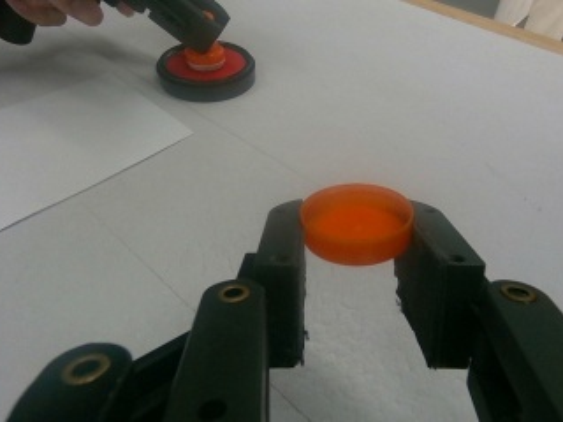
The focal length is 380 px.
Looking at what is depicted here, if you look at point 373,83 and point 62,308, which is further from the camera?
point 373,83

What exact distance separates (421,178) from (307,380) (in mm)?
131

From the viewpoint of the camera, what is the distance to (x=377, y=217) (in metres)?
0.100

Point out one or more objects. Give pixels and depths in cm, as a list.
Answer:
- red disc [206, 71]: 26.9 cm

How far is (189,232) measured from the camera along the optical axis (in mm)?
187

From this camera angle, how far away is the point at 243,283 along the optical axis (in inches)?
2.86

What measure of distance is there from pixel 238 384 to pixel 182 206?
15.7 centimetres

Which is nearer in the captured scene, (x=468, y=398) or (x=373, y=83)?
(x=468, y=398)

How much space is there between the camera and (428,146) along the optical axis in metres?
0.234

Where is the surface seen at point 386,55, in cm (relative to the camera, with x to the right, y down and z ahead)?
(9.1, -13.4, 32.1)

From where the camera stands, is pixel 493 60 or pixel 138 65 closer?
pixel 138 65

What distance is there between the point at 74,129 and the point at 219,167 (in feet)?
0.315

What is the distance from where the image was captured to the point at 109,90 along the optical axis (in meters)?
0.274

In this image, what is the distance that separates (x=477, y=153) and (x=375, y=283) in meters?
0.124

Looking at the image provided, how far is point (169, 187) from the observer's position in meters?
0.208

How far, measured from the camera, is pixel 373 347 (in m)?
0.147

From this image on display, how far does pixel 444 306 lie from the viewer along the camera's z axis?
7.1 centimetres

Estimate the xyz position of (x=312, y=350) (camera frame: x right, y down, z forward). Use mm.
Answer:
(12, 54, 147)
